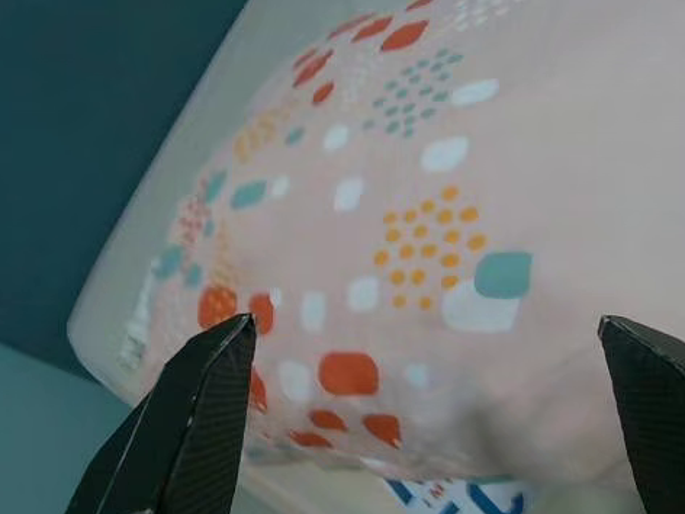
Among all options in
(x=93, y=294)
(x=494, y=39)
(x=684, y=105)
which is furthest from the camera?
(x=93, y=294)

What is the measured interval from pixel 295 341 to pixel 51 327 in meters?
0.76

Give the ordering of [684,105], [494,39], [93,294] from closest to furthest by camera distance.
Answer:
[684,105] < [494,39] < [93,294]

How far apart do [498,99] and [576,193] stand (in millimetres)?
70

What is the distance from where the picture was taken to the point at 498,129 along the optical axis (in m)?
0.26

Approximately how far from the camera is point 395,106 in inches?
12.03

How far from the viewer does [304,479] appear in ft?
1.29

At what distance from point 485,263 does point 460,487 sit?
15.8 centimetres

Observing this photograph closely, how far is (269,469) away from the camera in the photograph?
41.8cm

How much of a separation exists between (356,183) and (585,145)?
0.11 m

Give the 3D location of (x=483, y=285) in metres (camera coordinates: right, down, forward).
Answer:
(0.056, 0.011, 0.230)

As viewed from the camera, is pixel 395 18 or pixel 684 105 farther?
pixel 395 18

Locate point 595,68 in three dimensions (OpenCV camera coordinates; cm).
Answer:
(10.9, -8.1, 24.5)

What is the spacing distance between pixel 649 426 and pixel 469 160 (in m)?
0.18

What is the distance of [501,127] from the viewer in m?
0.26

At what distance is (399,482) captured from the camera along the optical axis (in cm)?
34.4

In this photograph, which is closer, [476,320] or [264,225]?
[476,320]

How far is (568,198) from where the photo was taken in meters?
0.22

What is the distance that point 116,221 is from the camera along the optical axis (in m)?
0.96

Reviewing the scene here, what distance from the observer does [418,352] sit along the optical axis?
0.810 ft

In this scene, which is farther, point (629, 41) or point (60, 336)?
point (60, 336)

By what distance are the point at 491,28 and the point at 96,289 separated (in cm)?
69.1

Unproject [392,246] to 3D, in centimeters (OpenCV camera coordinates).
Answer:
(2.3, -0.5, 26.2)
